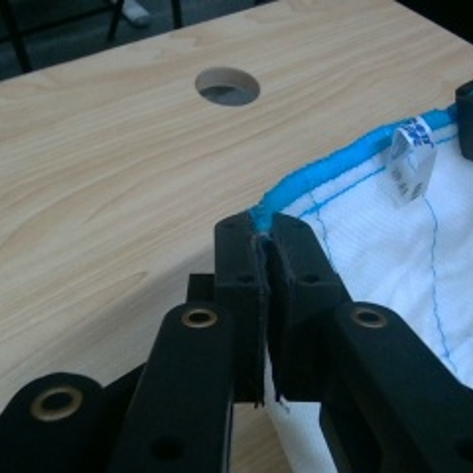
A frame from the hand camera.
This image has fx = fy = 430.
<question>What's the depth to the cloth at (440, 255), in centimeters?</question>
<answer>Approx. 14.4 cm</answer>
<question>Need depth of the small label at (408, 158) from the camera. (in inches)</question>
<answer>Approx. 4.4 in</answer>
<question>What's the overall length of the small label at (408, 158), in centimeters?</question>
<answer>Approx. 2.3 cm</answer>
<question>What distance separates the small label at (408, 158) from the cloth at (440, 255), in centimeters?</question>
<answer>Approx. 4.8 cm</answer>
